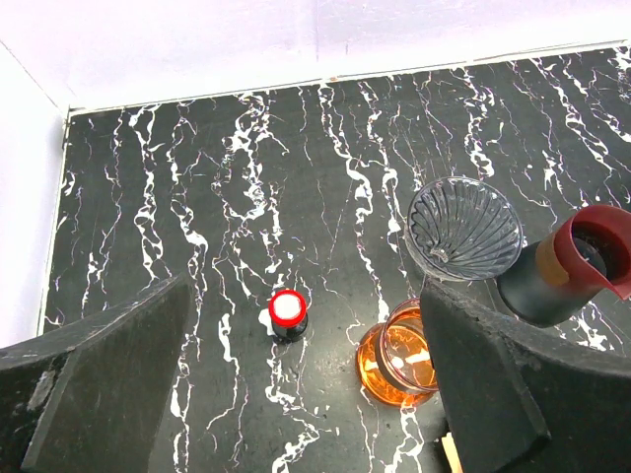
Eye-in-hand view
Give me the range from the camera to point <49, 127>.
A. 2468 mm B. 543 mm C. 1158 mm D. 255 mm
B. 543 mm
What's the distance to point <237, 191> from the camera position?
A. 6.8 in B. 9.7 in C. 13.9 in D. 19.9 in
D. 19.9 in
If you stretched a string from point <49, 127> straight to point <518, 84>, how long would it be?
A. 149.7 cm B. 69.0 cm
B. 69.0 cm
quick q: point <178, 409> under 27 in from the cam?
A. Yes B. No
A. Yes
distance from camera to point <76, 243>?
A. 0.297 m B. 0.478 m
B. 0.478 m
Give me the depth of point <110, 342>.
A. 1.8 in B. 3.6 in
B. 3.6 in
